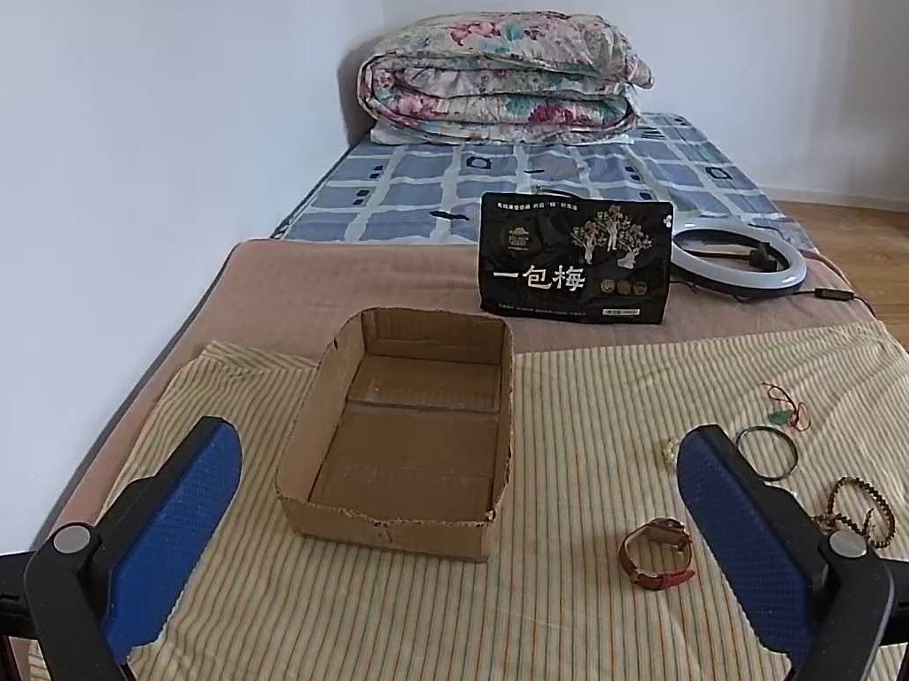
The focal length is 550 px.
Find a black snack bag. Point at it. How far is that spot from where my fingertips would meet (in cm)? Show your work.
Where the fingertips would meet: pixel (453, 415), depth ≈ 13.1 cm
Black snack bag: pixel (557, 255), depth ≈ 65.1 cm
Ahead = object depth − fingertip depth = 65.1 − 13.1 = 52.0 cm
Right of the fingertips ≈ 12.5 cm
Down from the fingertips ≈ -5.6 cm
Total distance = √(ahead² + right² + down²) = √(52.0² + 12.5² + (-5.6)²) = 53.8 cm
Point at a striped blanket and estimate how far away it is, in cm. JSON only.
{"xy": [311, 667], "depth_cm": 30.0}
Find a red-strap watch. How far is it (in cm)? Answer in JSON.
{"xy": [665, 531], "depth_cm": 38.0}
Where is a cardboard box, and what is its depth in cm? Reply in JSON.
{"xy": [400, 443], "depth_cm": 48.9}
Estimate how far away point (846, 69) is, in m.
1.55
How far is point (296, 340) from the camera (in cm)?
63.8
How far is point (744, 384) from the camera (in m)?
0.53
